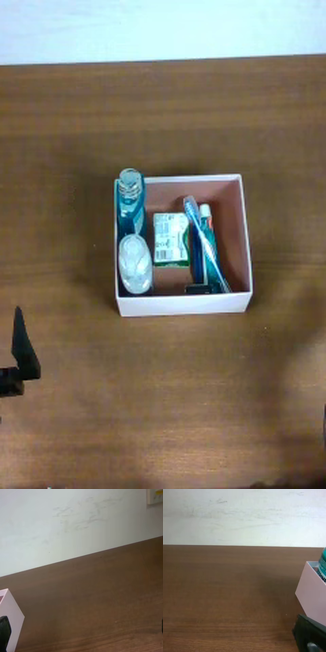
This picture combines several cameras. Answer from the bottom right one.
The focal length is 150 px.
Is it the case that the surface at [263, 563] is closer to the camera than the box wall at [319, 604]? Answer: no
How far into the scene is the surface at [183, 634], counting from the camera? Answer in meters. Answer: roughly 0.260 m
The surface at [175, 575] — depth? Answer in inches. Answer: roughly 16.1 in
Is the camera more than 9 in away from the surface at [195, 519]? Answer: yes
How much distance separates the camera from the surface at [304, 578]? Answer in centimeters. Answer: roughly 34.8 cm
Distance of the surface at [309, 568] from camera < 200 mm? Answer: no
